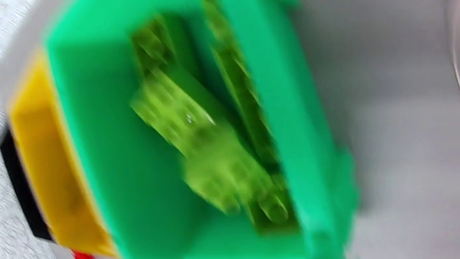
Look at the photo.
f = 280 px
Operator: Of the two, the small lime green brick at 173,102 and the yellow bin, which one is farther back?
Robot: yellow bin
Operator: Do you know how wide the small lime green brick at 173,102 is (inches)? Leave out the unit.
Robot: 1.4
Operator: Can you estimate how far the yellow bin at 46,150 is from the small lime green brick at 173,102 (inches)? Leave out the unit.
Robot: 6.2
